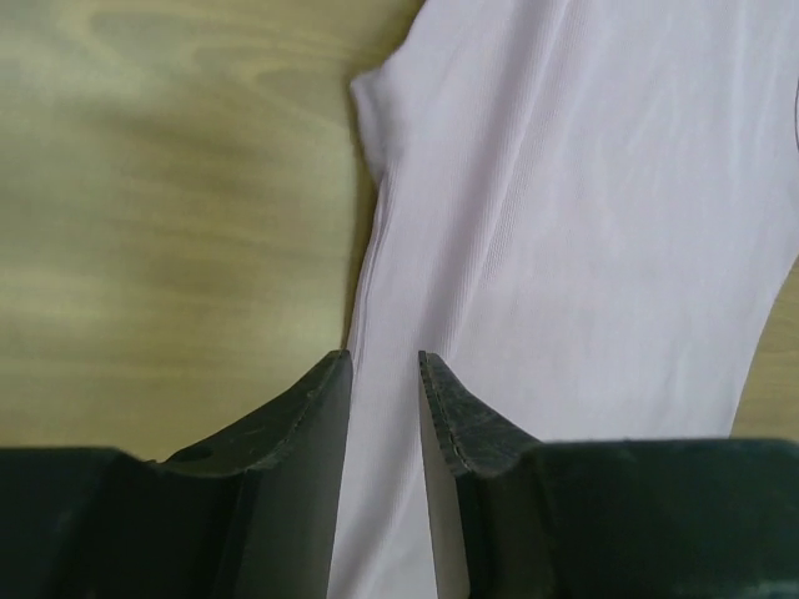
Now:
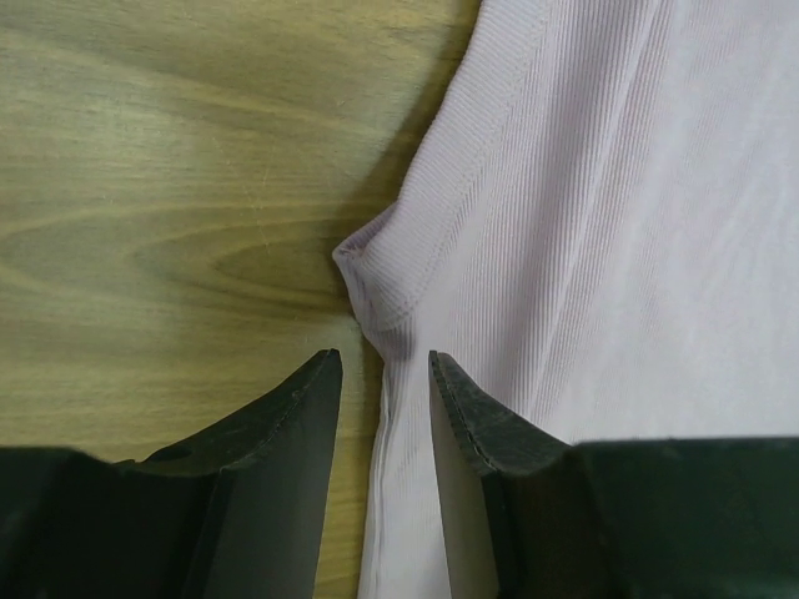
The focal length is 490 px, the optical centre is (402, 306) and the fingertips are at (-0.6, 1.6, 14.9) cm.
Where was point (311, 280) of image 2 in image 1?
[330, 106]
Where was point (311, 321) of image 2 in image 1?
[325, 142]
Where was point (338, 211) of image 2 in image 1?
[356, 55]
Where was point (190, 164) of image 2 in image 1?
out of view
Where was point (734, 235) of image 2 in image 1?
[641, 143]
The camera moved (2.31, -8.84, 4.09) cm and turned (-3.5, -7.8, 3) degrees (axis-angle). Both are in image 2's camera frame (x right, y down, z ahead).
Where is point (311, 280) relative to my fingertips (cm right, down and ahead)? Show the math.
In image 1: (330, 106)
Lens distortion: small
Corrected for the turn = (330, 106) rotated by (3.5, 7.8, -3) degrees = (385, 75)
Shift in y = 75 - 280 = -205 px
Pixels from centre = 75 - 306 = -231 px
Depth = (focal length × move down - pixels from centre × move ahead) / shift = (490 × (-8.84) - (-231) × 4.09) / (-205) = (-4331.6 - (-944.79)) / (-205) = -3386.81 / (-205) = 16.5 cm
Right of the camera = (x - centre x) × depth / focal length = (311 - 402) × 16.5 / 490 = -3.1 cm
Down from the camera = (y - centre y) × depth / focal length = (280 - 306) × 16.5 / 490 = -0.9 cm
From the fingertips = (right, down, depth) - fingertips = (-3.1, -0.9, 16.5) - (-0.6, 1.6, 14.9) = (-2.5, -2.5, 1.6) cm
Would closing now pinch that exact spot? no
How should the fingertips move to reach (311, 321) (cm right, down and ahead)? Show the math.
In image 1: (325, 142)
Lens distortion: small
Corrected for the turn = (325, 142) rotated by (3.5, 7.8, -3) degrees = (382, 113)
Shift in y = 113 - 321 = -208 px
Pixels from centre = 113 - 306 = -193 px
Depth = (focal length × move down - pixels from centre × move ahead) / shift = (490 × (-8.84) - (-193) × 4.09) / (-208) = (-4331.6 - (-789.37)) / (-208) = -3542.23 / (-208) = 17.0 cm
Right of the camera = (x - centre x) × depth / focal length = (311 - 402) × 17.0 / 490 = -3.2 cm
Down from the camera = (y - centre y) × depth / focal length = (321 - 306) × 17.0 / 490 = 0.5 cm
From the fingertips = (right, down, depth) - fingertips = (-3.2, 0.5, 17.0) - (-0.6, 1.6, 14.9) = (-2.6, -1.1, 2.1) cm
Would closing now pinch that exact spot? no
